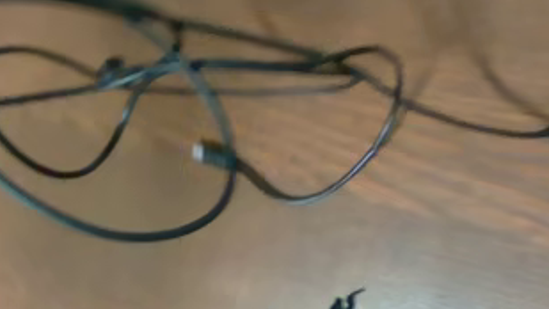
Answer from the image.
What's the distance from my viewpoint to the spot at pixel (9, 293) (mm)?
634

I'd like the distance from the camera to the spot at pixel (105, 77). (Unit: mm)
593

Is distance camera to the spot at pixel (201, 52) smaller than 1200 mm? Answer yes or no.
Yes.

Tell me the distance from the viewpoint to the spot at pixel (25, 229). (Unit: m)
0.631

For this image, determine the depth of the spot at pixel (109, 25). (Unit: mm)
599

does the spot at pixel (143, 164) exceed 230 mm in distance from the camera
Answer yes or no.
Yes.

